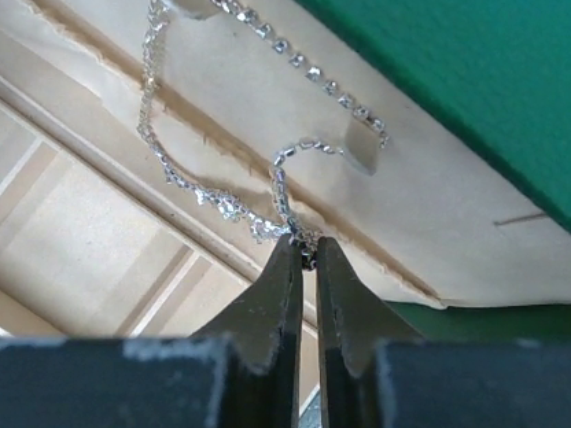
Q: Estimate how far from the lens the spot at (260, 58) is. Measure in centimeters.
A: 11.0 centimeters.
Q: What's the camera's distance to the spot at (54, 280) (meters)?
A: About 0.263 meters from the camera.
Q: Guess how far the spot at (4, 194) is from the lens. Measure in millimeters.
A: The camera is 245 millimeters from the spot at (4, 194).
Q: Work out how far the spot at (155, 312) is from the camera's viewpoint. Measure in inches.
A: 10.6 inches from the camera.
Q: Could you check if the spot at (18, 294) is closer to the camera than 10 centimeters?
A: no
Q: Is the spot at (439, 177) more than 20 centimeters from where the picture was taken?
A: no
